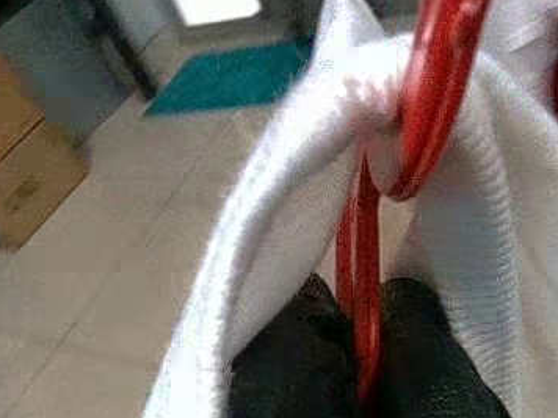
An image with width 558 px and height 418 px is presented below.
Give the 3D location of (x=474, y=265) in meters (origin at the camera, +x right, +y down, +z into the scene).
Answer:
(0.027, 0.008, 0.085)

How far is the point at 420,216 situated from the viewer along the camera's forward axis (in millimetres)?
81

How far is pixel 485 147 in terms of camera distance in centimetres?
7.4

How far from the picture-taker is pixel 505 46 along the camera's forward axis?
2.410 ft

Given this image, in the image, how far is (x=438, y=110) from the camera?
5.8 cm

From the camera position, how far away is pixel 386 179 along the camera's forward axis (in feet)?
0.220

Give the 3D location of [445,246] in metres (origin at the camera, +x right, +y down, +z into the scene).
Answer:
(0.023, 0.005, 0.085)

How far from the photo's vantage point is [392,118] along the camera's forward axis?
6.2cm

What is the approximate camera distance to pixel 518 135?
80mm

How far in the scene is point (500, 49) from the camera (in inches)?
29.61

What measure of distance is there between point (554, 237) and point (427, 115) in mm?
44

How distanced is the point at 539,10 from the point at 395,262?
0.640 metres
